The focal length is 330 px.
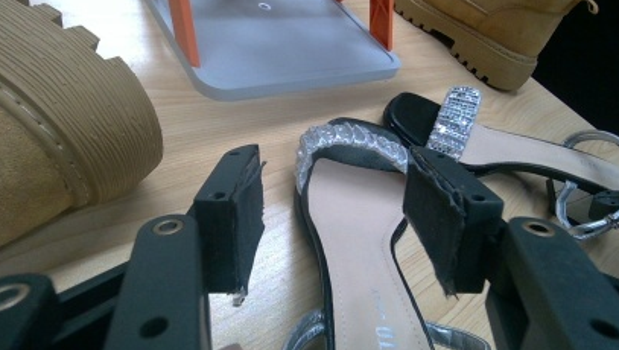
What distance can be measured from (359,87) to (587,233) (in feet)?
0.81

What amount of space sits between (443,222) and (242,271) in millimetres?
54

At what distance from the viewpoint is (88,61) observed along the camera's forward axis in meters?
0.14

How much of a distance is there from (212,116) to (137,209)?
9.4 cm

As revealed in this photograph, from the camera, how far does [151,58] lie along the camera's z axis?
0.27m

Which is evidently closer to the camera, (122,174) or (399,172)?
(122,174)

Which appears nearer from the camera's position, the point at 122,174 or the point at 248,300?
the point at 122,174

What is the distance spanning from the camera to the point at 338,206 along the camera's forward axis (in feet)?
0.71

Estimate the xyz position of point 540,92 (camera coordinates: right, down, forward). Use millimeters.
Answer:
(358, -128, 503)

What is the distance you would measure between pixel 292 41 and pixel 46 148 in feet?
0.87

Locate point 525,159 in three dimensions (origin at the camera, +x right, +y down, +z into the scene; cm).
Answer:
(20.0, -1.5, 30.1)

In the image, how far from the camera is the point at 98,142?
5.32 inches

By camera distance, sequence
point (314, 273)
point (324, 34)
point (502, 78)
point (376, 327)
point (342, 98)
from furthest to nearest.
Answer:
point (502, 78) > point (324, 34) > point (342, 98) > point (314, 273) > point (376, 327)

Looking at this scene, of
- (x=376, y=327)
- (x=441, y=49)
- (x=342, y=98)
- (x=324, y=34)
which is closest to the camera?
(x=376, y=327)

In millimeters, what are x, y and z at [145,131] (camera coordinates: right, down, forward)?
(-75, -20, 152)

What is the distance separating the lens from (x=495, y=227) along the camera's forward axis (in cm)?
7.7

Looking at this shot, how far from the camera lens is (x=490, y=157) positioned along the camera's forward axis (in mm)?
301

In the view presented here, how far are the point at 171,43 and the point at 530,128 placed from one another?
1.394ft

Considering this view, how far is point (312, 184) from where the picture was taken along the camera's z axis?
0.22 m

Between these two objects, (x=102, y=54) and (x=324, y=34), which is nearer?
(x=102, y=54)

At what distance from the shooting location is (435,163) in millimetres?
97

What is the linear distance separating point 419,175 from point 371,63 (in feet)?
0.97

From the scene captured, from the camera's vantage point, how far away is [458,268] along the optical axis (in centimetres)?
8.1
